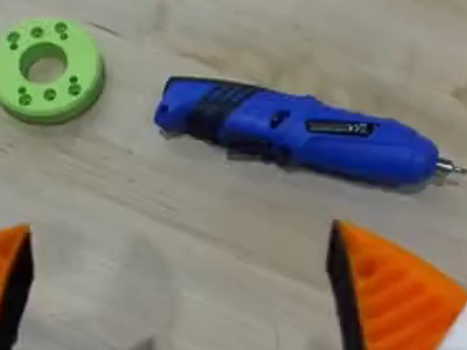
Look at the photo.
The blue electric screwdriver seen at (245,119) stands 0.044 m high.
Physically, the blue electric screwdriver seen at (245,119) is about 0.218 m in length.
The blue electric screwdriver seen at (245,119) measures 0.046 m across.
